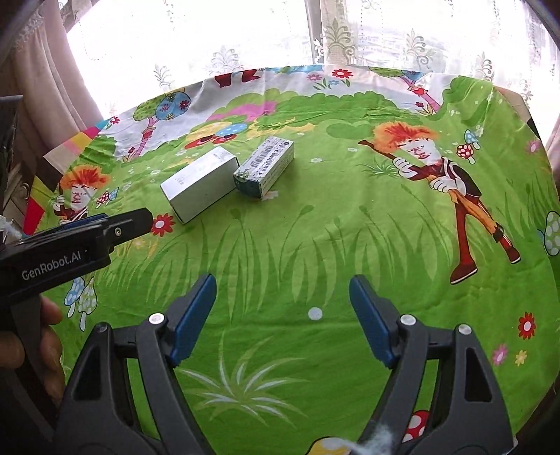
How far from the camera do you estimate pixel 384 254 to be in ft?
0.521

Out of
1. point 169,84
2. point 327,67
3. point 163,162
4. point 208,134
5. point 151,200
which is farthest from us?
point 169,84

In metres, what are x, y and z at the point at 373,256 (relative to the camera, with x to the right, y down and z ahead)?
(0.072, 0.031, 0.159)

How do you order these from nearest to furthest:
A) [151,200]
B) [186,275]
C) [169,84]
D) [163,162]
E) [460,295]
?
1. [460,295]
2. [186,275]
3. [151,200]
4. [163,162]
5. [169,84]

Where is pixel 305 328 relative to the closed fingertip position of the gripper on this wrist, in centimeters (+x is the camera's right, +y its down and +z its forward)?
(1.4, 4.0, 0.4)

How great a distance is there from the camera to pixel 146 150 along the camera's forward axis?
1.194ft

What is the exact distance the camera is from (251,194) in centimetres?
21.6

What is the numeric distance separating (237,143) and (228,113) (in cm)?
13.4

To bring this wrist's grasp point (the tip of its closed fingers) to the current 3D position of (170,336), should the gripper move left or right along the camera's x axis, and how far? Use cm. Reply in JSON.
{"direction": "left", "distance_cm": 4.4}

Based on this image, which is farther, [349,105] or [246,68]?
[246,68]

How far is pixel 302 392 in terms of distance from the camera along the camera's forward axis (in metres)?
0.104

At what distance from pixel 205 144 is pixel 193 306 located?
295 millimetres

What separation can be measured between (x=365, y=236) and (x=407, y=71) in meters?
0.450

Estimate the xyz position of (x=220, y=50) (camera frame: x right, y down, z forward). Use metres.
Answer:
(-0.148, -0.395, 0.380)

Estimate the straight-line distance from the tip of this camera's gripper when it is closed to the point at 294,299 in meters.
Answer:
0.030

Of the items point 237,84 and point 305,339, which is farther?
point 237,84

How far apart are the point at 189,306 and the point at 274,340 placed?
0.248ft

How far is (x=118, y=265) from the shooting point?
18.8cm

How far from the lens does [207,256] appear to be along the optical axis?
0.182 m

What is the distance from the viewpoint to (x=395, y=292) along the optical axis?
0.138 metres

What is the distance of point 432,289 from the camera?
0.130m

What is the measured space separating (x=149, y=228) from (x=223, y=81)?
0.417 meters

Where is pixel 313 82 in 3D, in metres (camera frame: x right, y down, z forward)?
(0.061, -0.275, 0.373)

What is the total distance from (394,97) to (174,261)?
44.2 centimetres

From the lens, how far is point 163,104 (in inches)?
16.59

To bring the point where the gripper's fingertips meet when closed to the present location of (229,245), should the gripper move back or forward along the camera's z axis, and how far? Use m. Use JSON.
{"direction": "forward", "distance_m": 0.057}
